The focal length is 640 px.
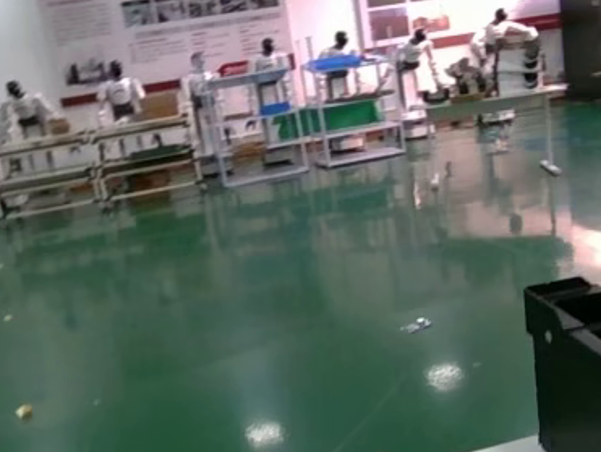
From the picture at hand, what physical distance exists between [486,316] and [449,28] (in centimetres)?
561.6

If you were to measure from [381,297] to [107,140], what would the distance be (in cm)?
406.1

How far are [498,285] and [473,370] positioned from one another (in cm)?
78.7

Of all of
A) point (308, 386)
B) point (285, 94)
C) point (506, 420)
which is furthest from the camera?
point (285, 94)

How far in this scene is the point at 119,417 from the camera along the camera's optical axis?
7.839 ft

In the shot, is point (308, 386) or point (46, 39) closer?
point (308, 386)

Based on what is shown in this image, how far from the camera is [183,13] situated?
7217mm

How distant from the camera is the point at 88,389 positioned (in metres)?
2.631

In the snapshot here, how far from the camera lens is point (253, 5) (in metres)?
7.365

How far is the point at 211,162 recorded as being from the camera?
6.782 meters

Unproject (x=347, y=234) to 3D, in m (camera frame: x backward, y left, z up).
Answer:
(-4.225, -0.310, -0.054)

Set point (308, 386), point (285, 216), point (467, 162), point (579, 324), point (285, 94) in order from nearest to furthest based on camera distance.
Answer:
point (579, 324) < point (308, 386) < point (285, 216) < point (467, 162) < point (285, 94)

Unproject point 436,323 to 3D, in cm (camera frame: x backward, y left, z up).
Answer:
(-275.9, -58.7, -42.0)

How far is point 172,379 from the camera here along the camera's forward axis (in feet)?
8.590

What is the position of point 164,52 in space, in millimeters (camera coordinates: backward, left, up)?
(-7221, 1551, 1977)

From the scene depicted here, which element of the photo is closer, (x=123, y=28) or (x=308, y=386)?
(x=308, y=386)

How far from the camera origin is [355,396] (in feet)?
7.528

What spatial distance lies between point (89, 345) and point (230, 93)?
4.330 meters

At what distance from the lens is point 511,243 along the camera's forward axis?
3.563m

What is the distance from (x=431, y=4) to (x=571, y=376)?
7611mm

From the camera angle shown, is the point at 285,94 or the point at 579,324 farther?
the point at 285,94

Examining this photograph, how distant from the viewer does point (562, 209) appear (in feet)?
13.053

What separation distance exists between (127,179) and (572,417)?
6.177m
